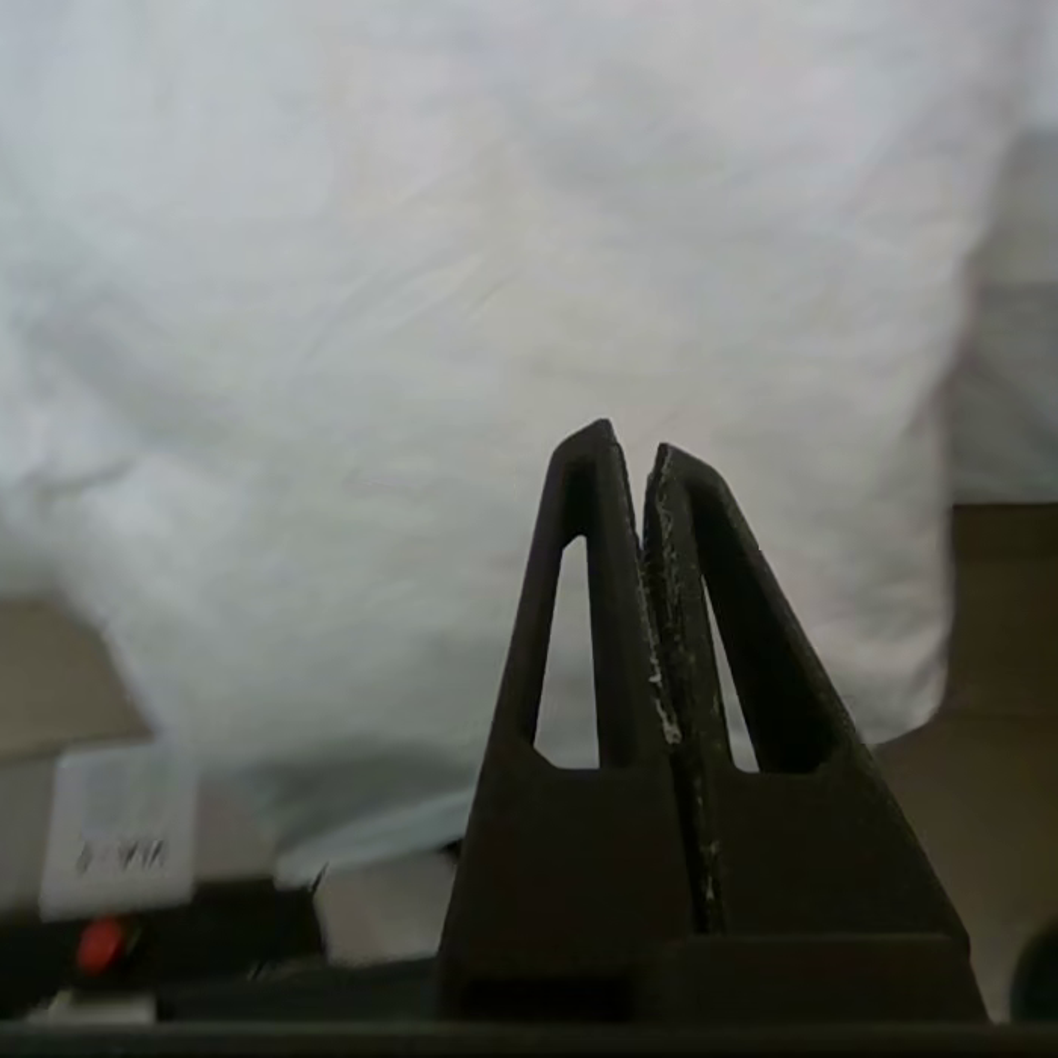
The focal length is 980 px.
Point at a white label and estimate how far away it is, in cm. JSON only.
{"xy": [118, 863], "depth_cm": 59.8}
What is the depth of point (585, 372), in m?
0.27
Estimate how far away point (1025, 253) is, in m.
0.32
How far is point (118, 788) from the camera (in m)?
0.62
